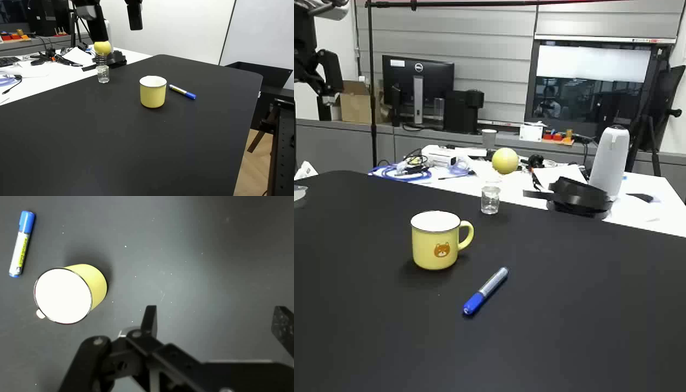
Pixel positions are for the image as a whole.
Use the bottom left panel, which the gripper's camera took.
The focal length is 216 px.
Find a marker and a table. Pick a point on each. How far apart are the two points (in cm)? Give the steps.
Marker: pixel (22, 244), depth ≈ 40.7 cm
Table: pixel (192, 254), depth ≈ 40.8 cm
Difference across the image ≈ 32.1 cm
Depth difference = 40.8 - 40.7 = 0.1 cm
Straight-line distance = sqrt(difference across the image^2 + depth difference^2) = sqrt(32.1^2 + 0.1^2) = 32.1 cm
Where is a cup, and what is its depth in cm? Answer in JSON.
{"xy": [70, 294], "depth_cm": 34.8}
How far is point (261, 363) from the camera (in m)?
0.10
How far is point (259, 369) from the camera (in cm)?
9.1
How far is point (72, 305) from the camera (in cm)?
35.3
